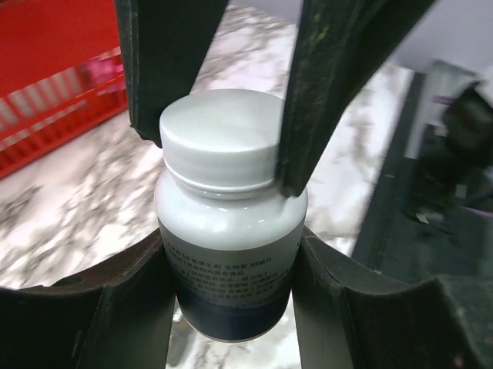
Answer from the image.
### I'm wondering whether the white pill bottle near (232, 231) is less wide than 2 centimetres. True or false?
False

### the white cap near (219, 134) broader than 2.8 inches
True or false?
False

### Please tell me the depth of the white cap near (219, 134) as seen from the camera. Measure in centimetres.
About 7.2 centimetres

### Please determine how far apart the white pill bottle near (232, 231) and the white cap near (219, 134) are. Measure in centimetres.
About 2.5 centimetres

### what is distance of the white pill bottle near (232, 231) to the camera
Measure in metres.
About 0.079 metres

